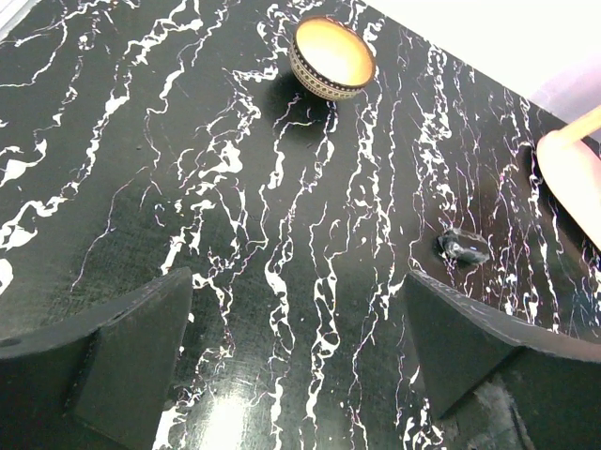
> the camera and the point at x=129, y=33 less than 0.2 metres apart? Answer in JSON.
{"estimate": false}
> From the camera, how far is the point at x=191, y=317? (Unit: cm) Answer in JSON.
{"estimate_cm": 31.6}
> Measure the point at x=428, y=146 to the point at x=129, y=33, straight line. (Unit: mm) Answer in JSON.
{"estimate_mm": 413}
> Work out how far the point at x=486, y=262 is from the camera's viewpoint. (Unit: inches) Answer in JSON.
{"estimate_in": 19.3}
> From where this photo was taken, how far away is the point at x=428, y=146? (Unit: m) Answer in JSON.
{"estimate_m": 0.536}
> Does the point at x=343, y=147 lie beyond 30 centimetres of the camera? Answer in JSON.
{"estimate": true}
